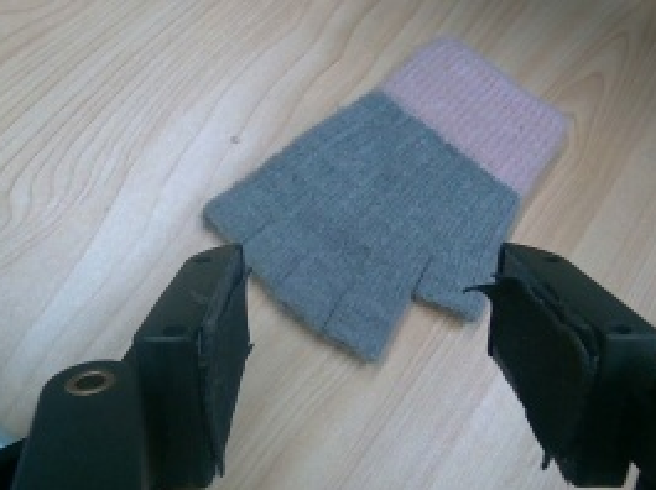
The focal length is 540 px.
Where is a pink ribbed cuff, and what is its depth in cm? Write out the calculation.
Location: (493, 120)
Edges: (410, 60), (551, 161)
Size in the image = √((551 - 410)² + (161 - 60)²) = 173 px
True size ≈ 8.6 cm
Distance from the camera = focal length · true size / size in the image = 540 · 8.6 / 173 = 26.8 cm
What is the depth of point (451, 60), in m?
0.274
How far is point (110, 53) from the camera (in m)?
0.242
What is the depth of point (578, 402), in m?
0.079
